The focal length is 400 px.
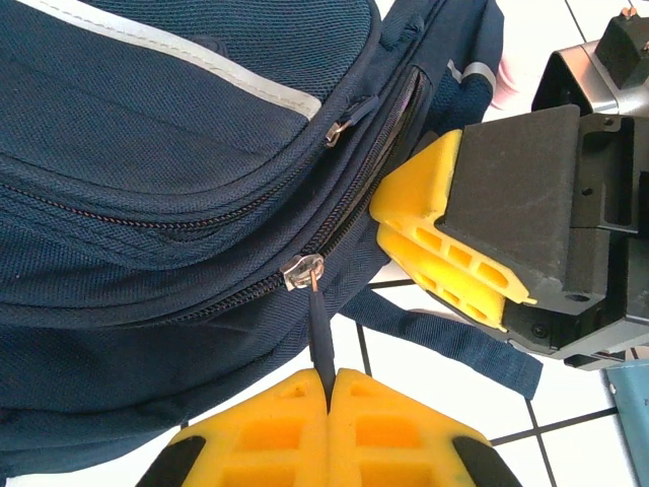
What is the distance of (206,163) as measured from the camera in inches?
4.24

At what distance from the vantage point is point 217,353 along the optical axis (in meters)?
0.139

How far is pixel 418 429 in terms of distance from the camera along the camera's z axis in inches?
2.65

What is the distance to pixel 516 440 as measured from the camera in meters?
0.235

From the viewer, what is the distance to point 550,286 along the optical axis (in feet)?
0.359

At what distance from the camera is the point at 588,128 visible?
0.400ft

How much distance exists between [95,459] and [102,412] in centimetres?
3.3

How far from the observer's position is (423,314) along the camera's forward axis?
240mm

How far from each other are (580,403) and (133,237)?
0.926ft

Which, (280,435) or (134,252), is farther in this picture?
(134,252)

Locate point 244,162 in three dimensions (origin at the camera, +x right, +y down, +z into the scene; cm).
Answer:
(-2.2, -2.3, 11.3)

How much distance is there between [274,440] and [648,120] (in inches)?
5.41

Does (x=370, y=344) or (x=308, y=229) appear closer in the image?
(x=308, y=229)

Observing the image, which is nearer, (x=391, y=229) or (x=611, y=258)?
(x=611, y=258)

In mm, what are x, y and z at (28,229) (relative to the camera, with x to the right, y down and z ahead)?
(-72, -4, 97)

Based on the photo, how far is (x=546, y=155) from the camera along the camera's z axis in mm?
119

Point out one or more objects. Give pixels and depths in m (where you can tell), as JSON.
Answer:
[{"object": "dark strap", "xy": [447, 340], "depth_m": 0.236}, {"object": "student bag", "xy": [153, 153]}, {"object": "silver slider", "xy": [302, 272], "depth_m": 0.136}]

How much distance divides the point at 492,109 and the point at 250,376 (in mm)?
295
